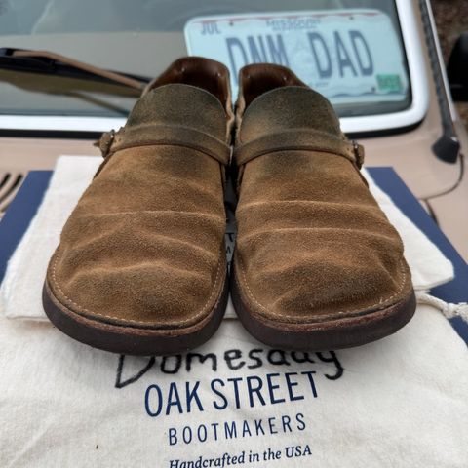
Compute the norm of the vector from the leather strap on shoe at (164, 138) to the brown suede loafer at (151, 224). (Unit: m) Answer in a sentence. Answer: Measured in 3D, the distance from the leather strap on shoe at (164, 138) to the brown suede loafer at (151, 224) is 0.10 metres.
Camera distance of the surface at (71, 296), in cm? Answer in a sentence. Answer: The distance from the camera to the surface at (71, 296) is 54 centimetres.
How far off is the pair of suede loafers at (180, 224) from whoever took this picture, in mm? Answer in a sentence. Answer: The pair of suede loafers at (180, 224) is at a depth of 582 millimetres.
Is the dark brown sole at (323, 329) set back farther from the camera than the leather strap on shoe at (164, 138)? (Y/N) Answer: N
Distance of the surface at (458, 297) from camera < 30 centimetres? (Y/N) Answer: N
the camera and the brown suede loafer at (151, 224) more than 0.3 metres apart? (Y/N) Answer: Y
